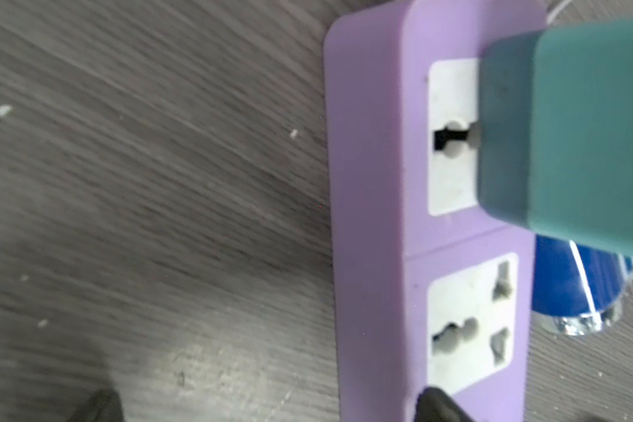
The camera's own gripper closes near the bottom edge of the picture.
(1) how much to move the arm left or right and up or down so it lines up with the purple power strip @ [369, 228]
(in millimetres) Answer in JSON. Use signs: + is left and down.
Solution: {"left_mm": -28, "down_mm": -35}
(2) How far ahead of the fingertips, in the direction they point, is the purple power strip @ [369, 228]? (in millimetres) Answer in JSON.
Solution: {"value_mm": 23}
